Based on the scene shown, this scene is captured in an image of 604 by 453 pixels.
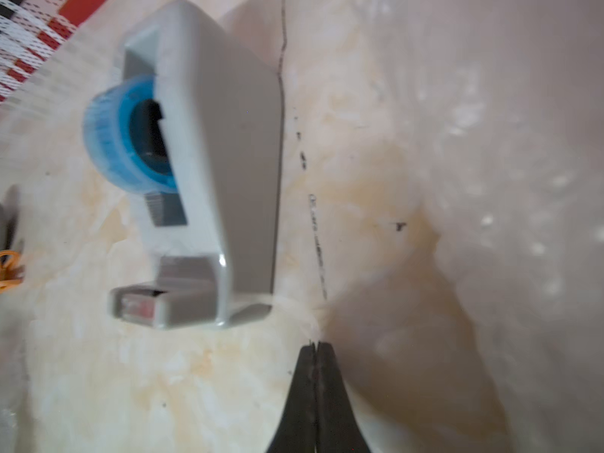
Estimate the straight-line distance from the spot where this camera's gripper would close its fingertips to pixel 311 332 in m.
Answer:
0.01

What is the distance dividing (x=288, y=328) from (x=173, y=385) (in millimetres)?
84

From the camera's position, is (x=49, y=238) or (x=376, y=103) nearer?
(x=376, y=103)

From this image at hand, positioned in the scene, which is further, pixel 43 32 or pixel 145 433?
pixel 43 32

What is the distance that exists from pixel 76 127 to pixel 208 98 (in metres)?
0.24

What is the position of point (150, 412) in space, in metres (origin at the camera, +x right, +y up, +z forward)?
(-0.088, -0.101, 0.154)

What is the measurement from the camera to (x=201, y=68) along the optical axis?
9.0 cm

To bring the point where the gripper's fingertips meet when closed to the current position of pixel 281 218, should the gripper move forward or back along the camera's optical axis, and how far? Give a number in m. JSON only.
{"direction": "forward", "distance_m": 0.024}

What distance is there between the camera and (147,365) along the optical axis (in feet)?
0.52

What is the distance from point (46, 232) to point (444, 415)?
343 millimetres

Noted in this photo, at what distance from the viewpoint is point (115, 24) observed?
0.748 feet

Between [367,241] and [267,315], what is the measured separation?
0.186 feet

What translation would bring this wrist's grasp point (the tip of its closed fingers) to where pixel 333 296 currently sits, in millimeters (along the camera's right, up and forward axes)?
(8, 23, 8)

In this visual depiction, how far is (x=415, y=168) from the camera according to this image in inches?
3.62

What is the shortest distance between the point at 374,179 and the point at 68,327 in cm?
26.1

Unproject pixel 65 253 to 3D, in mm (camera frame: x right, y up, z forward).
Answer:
(-204, -21, 230)

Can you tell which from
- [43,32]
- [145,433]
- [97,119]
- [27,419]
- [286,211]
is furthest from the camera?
[43,32]

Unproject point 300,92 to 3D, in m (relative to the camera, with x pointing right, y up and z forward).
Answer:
(0.000, 0.060, 0.120)

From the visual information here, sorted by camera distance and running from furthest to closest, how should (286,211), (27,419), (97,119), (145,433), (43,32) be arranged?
(43,32)
(27,419)
(145,433)
(286,211)
(97,119)

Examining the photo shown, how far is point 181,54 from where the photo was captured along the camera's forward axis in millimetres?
88

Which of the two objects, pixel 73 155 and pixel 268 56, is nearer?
pixel 268 56

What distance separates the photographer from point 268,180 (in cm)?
11.5

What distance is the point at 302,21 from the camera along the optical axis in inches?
4.88

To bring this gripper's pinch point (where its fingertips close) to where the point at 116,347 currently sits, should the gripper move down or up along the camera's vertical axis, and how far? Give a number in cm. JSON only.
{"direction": "down", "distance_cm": 2.7}

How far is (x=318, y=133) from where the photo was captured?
0.11 metres

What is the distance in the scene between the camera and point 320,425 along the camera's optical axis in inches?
2.44

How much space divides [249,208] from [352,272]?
0.05 metres
